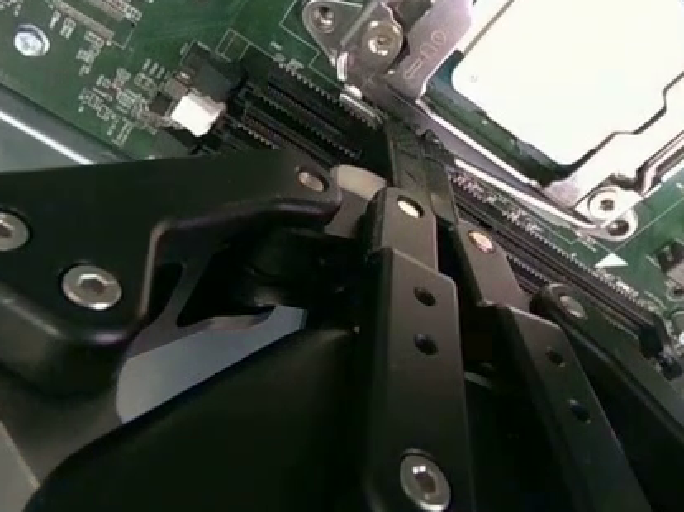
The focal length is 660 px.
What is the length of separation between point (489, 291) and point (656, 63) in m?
0.067

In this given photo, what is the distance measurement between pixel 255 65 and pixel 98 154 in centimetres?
5.1

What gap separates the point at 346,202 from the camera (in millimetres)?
120

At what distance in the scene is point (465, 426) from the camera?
7.4 cm

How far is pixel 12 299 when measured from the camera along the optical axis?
0.223 ft

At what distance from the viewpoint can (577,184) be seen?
156 millimetres

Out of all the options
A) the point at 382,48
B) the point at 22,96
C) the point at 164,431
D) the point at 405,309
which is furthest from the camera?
the point at 22,96

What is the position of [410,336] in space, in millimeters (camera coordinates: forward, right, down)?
(84, 9, 10)

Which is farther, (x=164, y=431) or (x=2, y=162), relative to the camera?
(x=2, y=162)

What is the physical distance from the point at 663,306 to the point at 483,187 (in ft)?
0.226

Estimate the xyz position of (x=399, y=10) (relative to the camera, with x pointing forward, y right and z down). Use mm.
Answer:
(134, 12, -52)

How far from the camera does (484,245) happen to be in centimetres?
12.6

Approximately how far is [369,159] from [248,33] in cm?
4.0

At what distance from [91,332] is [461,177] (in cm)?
11.4

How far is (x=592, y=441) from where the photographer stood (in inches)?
3.16

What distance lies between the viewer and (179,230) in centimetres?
8.8

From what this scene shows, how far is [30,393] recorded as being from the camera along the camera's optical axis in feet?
0.235

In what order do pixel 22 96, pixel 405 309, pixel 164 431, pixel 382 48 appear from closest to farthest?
pixel 164 431
pixel 405 309
pixel 382 48
pixel 22 96

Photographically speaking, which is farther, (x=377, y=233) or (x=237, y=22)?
(x=237, y=22)

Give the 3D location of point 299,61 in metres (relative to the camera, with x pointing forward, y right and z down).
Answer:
(0.148, -0.010, -0.045)

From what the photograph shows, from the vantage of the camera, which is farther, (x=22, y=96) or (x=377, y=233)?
(x=22, y=96)

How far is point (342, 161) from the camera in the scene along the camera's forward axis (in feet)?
0.518

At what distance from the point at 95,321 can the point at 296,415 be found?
24 millimetres
